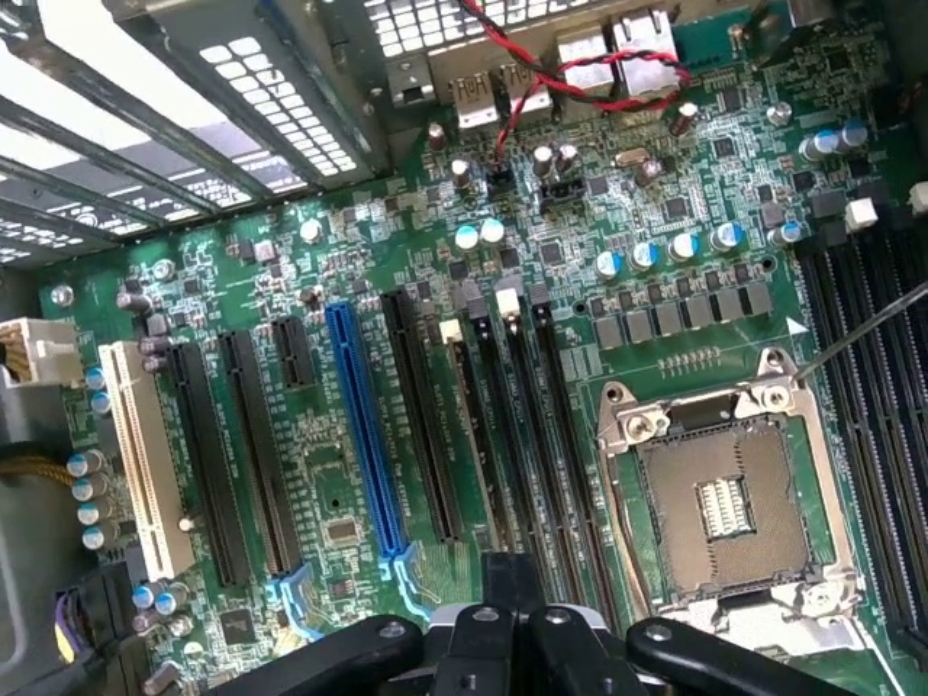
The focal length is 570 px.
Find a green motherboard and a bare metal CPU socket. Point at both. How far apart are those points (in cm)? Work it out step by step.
Green motherboard: pixel (369, 239), depth: about 21.0 cm
Bare metal CPU socket: pixel (722, 500), depth: about 19.9 cm
Gap across the image: about 15.7 cm
Depth gap = 21.0 - 19.9 = 1.1 cm
Total distance = sqrt(gap across the image^2 + depth gap^2) = sqrt(15.7^2 + 1.1^2) = 15.7 cm
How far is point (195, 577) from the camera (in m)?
0.21
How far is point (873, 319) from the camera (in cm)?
15.3
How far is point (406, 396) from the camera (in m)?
0.20
